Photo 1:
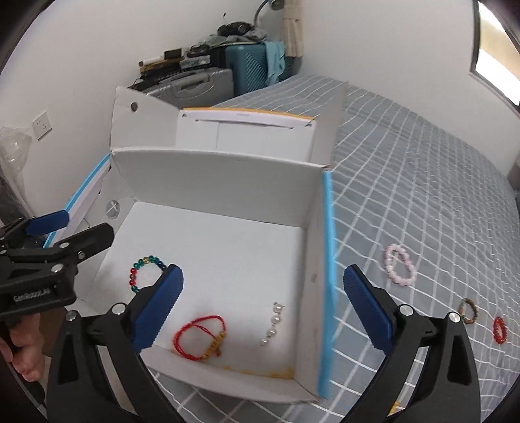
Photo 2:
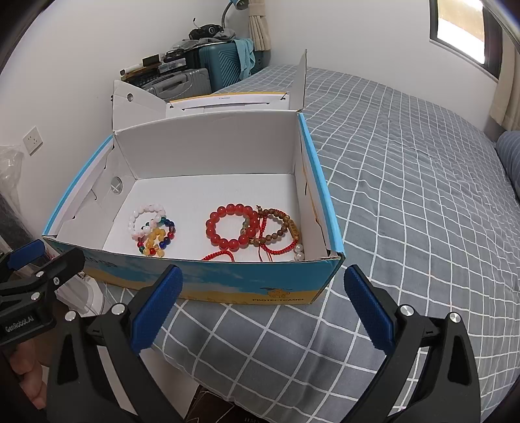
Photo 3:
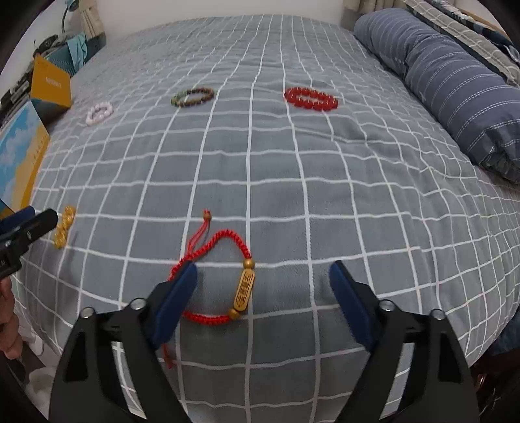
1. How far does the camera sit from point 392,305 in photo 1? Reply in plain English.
About 7 cm from the camera.
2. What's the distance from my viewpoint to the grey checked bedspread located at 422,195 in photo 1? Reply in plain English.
40 cm.
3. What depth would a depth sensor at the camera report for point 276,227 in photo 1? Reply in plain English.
Its depth is about 31 cm.
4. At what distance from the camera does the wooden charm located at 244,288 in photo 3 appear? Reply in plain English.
Looks like 12 cm.
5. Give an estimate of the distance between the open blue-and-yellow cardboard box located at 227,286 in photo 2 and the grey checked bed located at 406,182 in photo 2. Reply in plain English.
Close to 40 cm.
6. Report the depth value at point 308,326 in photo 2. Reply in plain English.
19 cm.
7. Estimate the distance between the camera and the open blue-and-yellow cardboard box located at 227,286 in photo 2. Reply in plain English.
It's about 16 cm away.
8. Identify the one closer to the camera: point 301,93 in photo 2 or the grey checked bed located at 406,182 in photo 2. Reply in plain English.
Point 301,93 in photo 2 is closer to the camera.
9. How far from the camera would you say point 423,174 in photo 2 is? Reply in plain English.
Approximately 37 cm.
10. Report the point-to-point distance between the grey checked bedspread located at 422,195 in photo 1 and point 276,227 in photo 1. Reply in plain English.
Close to 41 cm.
